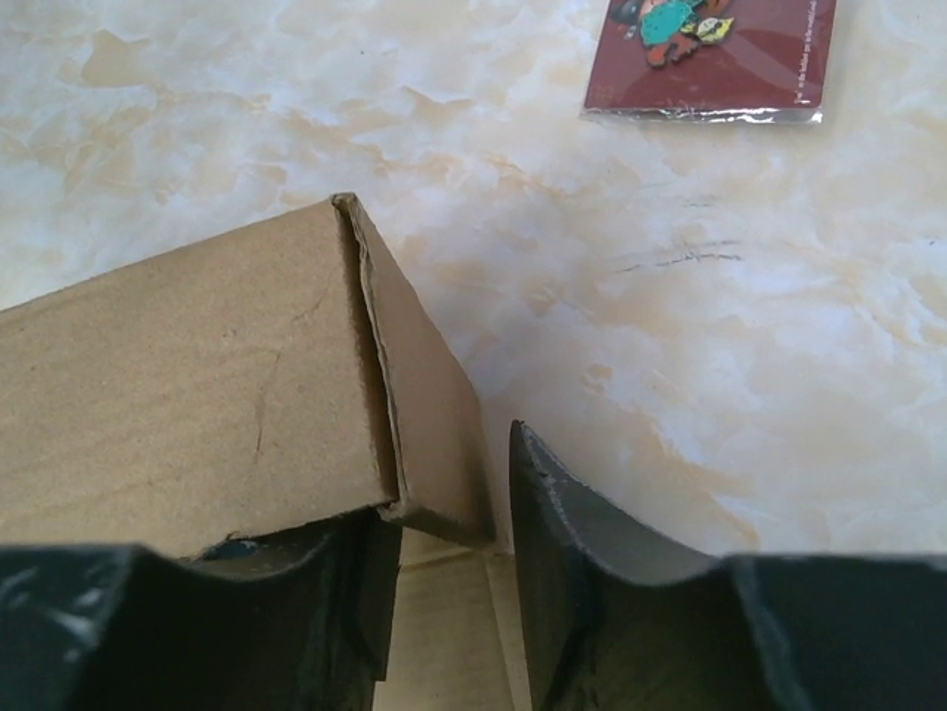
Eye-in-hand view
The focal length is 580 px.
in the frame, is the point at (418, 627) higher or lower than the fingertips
Lower

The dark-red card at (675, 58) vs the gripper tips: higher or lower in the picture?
Higher

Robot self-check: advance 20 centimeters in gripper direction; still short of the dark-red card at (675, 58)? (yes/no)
No

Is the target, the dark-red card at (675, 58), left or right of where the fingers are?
right

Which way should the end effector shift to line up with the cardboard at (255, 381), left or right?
left

